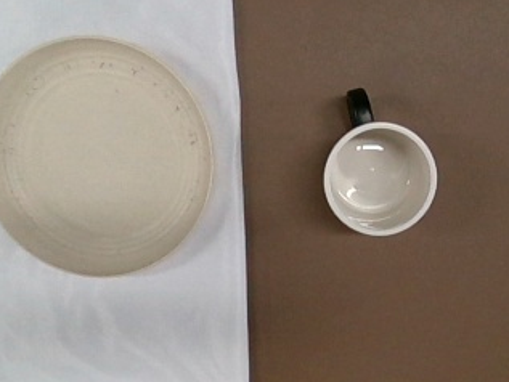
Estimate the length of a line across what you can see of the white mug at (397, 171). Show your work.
Real size ≈ 10.7 cm
Edge pixels: (331, 151), (436, 183)
Size in pixels = √((436 - 331)² + (183 - 151)²) = 110 px
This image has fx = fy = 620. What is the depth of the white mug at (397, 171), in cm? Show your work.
Distance = focal length × real size / size in pixels = 620 × 10.7 / 110 = 60.3 cm
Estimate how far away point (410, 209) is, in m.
0.568
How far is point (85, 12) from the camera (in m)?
0.574
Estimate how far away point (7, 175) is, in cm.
59.8
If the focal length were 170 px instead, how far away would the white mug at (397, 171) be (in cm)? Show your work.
Distance = focal length × real size / size in pixels = 170 × 10.7 / 110 = 16.5 cm
